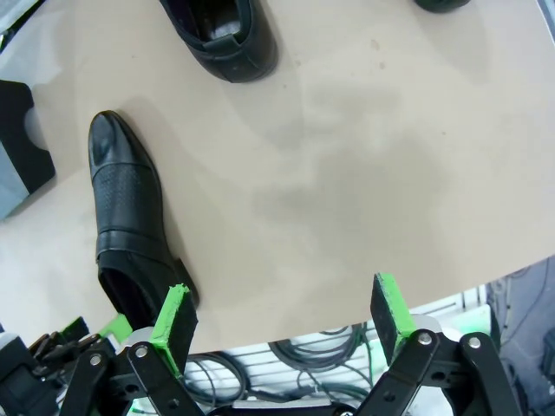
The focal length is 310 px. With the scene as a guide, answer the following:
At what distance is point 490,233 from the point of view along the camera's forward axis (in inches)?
11.47

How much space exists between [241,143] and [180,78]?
101 millimetres

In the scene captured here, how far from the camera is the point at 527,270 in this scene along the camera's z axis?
114.2cm

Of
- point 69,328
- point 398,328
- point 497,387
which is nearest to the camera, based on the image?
point 497,387

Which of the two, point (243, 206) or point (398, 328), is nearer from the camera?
point (398, 328)

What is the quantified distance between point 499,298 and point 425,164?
4.406 feet

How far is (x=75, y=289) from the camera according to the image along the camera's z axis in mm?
433

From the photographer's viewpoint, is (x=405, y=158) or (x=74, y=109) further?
(x=74, y=109)

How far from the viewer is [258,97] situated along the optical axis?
0.299 m

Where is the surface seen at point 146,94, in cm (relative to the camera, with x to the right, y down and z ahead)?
(-15.0, -14.0, 31.9)

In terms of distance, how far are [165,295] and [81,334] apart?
0.132 metres

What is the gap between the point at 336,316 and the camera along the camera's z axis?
1.161 ft

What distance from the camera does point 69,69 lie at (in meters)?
0.326

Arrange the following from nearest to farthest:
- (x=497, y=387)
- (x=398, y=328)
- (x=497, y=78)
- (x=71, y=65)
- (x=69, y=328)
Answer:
(x=497, y=387)
(x=398, y=328)
(x=497, y=78)
(x=69, y=328)
(x=71, y=65)

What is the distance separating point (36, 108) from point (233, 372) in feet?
1.963

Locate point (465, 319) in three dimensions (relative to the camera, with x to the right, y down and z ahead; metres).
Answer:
(0.331, 0.180, 0.466)

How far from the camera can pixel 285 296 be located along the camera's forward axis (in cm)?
35.8

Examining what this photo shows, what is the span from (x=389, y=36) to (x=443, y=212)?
7.35 inches

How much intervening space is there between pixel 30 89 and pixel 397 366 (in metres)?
0.546

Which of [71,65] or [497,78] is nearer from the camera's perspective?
[497,78]

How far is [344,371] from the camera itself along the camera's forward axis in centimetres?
55.0

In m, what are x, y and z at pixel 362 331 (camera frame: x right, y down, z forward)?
(0.149, 0.199, 0.510)

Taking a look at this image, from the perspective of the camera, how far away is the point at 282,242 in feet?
1.113
